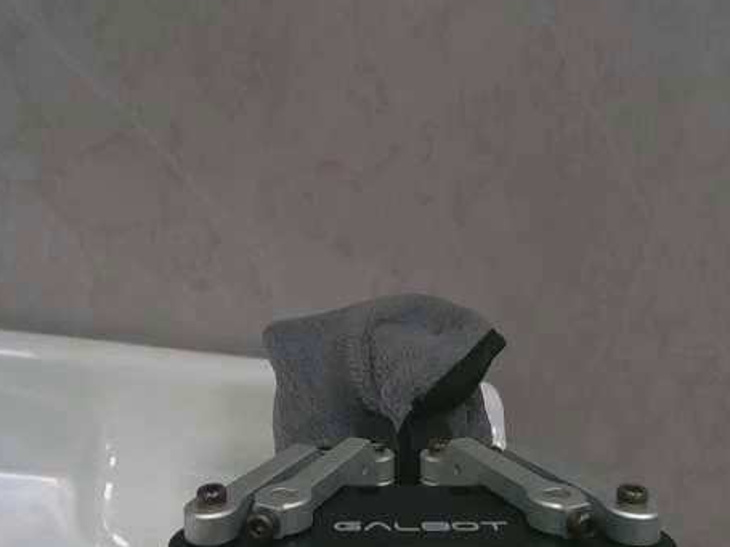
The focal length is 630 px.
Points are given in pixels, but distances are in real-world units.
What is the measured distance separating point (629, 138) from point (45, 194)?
319 mm

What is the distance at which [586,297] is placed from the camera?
15.35 inches

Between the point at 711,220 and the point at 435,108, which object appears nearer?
the point at 435,108

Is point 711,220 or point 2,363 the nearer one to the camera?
point 2,363

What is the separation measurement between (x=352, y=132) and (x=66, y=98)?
13.9 centimetres

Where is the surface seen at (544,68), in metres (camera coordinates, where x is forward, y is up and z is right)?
(0.339, 0.111, 0.097)

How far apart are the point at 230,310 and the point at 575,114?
0.727 ft

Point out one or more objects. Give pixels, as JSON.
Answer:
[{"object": "towel", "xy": [373, 360]}]

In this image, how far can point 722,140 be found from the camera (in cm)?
37.3

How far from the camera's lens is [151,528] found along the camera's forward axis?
294 mm

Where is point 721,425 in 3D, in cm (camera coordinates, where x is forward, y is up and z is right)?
(44.4, -11.0, 25.7)

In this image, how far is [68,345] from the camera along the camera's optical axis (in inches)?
12.43

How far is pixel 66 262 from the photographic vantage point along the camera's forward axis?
1.051 ft

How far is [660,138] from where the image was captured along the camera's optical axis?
14.38 inches

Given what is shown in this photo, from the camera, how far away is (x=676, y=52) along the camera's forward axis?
1.150 feet

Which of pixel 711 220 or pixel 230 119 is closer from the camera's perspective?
pixel 230 119

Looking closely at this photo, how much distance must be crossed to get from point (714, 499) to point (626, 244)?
0.762 feet

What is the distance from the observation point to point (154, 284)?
0.33 meters
